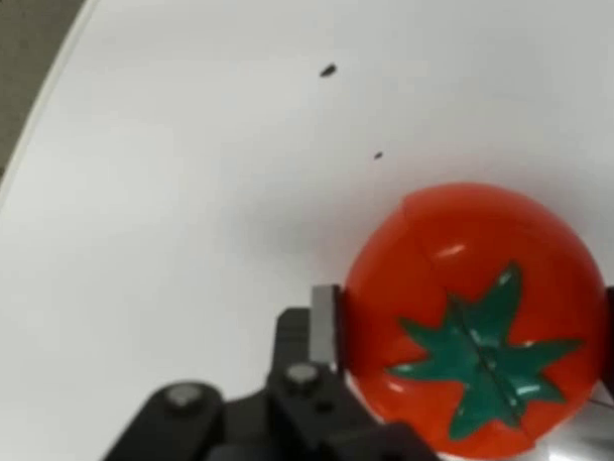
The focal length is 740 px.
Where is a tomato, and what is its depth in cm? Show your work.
Location: (469, 235)
Endpoints: (361, 251), (592, 390)
Apparent size = sqrt((592 - 361)**2 + (390 - 251)**2) = 270 px
Actual size ~ 5.6 cm
Depth = focal length * actual size / apparent size = 740 * 5.6 / 270 = 15.3 cm
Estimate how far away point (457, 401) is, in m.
0.150
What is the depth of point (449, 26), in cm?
16.9
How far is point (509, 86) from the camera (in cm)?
17.2
